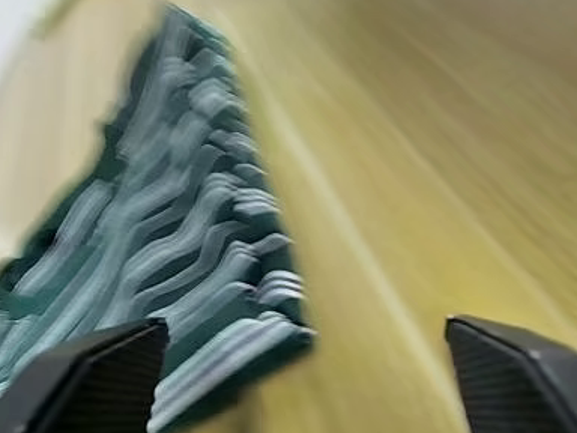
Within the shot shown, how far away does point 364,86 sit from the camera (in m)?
0.19

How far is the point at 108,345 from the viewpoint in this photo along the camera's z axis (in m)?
0.07

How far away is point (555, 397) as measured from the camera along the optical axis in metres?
0.06

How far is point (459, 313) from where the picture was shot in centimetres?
11.8

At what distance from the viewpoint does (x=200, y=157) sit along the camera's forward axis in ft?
0.68

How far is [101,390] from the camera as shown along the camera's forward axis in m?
0.07

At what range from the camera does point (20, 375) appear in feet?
0.22

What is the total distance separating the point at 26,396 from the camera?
6.1 cm

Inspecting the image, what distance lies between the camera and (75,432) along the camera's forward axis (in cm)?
6.2
